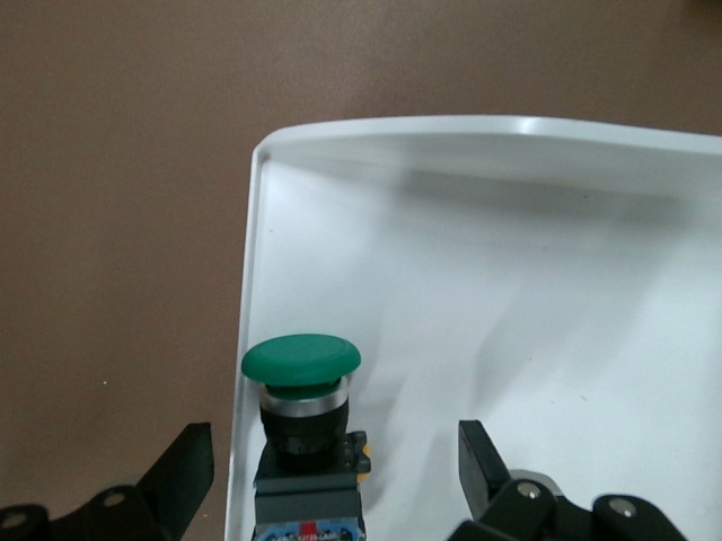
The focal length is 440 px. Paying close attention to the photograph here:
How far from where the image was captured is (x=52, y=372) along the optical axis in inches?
9.38

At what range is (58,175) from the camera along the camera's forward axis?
228mm

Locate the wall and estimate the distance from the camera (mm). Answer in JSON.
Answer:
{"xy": [253, 259], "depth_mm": 150}

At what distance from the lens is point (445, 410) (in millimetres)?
178

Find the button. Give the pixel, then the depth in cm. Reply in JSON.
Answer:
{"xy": [334, 469], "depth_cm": 13.2}

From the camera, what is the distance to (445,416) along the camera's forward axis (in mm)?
178

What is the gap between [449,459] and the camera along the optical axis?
0.180 metres

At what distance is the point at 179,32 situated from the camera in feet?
0.742

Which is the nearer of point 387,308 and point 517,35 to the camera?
point 387,308

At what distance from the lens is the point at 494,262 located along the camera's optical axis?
0.175 m

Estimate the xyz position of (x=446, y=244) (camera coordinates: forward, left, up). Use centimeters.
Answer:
(17.0, -3.2, 1.1)

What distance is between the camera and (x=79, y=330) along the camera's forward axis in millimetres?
237

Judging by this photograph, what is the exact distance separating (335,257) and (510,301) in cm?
7.5

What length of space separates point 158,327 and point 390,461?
14.7 cm

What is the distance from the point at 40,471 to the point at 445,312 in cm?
24.5

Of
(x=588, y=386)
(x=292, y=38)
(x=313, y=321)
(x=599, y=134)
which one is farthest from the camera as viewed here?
(x=292, y=38)

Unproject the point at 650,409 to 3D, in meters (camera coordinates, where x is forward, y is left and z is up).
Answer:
(0.189, -0.126, -0.060)

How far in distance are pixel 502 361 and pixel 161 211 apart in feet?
0.616

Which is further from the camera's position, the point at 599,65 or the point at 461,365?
the point at 599,65
